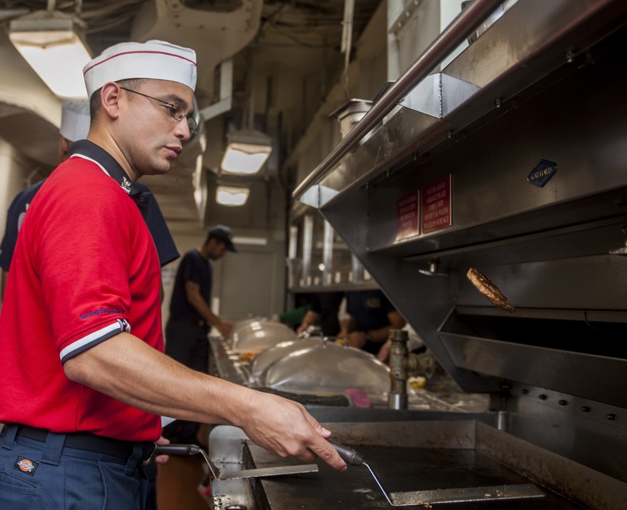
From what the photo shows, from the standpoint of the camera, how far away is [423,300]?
2.09 meters

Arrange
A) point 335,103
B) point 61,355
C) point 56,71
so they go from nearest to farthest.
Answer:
point 61,355 < point 56,71 < point 335,103

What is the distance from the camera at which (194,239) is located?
33.4 feet

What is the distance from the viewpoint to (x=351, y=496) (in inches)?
55.4

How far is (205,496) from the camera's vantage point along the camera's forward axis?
3.57m

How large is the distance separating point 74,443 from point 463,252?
112 cm

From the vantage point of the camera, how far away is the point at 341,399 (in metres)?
2.10

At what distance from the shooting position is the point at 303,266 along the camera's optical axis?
7974 mm

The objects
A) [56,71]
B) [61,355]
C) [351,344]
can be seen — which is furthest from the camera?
[351,344]

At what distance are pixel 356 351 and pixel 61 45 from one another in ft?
6.83

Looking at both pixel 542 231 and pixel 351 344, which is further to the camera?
pixel 351 344

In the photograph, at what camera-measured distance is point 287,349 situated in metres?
3.02

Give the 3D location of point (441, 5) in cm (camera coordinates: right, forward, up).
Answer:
(43, 202, 83)

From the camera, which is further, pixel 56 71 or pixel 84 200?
pixel 56 71

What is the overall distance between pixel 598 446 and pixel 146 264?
3.86ft

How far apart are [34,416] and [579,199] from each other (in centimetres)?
108

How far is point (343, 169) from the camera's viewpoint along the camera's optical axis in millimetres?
1807

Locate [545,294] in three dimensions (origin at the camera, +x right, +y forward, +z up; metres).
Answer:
(0.61, 1.58, -0.10)

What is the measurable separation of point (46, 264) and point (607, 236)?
44.0 inches

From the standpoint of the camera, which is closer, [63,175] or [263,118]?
[63,175]

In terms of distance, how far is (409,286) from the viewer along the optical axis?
82.6 inches

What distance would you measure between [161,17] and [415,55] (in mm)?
1775

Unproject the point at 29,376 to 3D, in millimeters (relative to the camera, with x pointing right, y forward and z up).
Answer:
(-555, 1178, -238)
